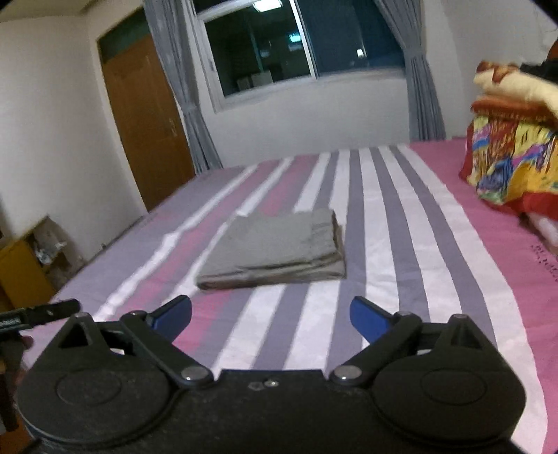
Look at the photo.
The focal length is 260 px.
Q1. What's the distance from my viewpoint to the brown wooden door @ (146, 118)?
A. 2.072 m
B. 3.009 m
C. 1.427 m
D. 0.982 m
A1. A.

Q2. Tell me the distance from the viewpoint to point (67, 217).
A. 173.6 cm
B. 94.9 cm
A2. A.

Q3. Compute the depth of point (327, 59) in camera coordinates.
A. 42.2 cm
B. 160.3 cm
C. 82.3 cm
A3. B.

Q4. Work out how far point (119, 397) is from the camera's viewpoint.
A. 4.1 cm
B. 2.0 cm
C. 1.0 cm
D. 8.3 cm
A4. A.

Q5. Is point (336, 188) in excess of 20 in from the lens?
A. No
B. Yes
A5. B.

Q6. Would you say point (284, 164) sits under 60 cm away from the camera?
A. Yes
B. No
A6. B.

